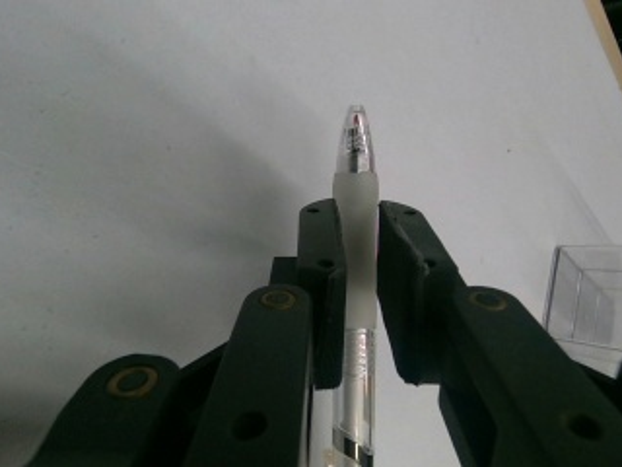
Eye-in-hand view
**Question:** Hey, which is nearer the camera, the spot at pixel (574, 39) or the spot at pixel (226, 333)? Tell me briefly.
**Answer:** Going with the spot at pixel (226, 333).

**Question:** Please compute the straight-line distance between the spot at pixel (366, 323) and the spot at pixel (494, 141). In mm, please. Tell me briefly.
**Answer:** roughly 155 millimeters

**Question:** How far back from the lens is the spot at pixel (53, 209)? In mm, please. Tell me briefly.
**Answer:** Maybe 91 millimeters.

**Question:** What's the depth of the spot at pixel (494, 141) in this frame? In mm, please. Tell me briefly.
**Answer:** Looks like 210 millimeters.

**Question:** How far away does the spot at pixel (216, 107) sit from the point where this was shot? In mm, please. Tell me briefly.
**Answer:** About 114 millimeters.

**Question:** What is the depth value of the spot at pixel (366, 323)? In mm, please. Tell me briefly.
**Answer:** Maybe 97 millimeters.

